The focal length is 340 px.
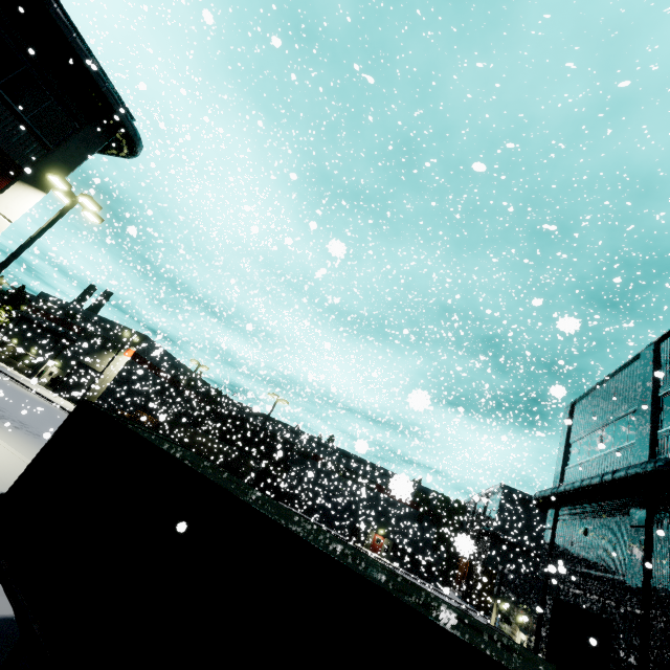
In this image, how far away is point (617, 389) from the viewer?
53.8 ft

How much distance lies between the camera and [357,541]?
155ft

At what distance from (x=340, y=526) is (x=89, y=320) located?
1820 inches

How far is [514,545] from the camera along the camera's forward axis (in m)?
43.4

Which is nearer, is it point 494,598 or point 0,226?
point 0,226

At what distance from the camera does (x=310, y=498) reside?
51.2 m

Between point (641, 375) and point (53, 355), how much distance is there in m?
58.7

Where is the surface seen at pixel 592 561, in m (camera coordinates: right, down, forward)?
(10.64, 9.39, 13.88)

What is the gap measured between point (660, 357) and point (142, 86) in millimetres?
19218

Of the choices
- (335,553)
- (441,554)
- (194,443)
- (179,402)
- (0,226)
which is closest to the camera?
(335,553)

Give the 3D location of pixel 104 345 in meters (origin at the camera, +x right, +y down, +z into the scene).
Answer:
(-30.53, 1.45, 44.31)

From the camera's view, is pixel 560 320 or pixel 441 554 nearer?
pixel 560 320

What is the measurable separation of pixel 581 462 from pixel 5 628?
72.5 feet

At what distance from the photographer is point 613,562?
12500 millimetres

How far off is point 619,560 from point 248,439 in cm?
4094

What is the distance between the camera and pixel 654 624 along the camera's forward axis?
9.84 meters

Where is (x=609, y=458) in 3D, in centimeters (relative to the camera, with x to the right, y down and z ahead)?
(1237, 554, 1508)

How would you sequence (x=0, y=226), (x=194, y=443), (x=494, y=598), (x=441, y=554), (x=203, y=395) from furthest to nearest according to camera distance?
(x=203, y=395), (x=441, y=554), (x=194, y=443), (x=494, y=598), (x=0, y=226)

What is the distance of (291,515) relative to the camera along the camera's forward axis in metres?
4.74

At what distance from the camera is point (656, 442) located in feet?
40.4

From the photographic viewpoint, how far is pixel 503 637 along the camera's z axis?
3.60m

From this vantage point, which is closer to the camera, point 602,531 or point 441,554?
point 602,531

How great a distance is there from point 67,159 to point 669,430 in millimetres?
26096
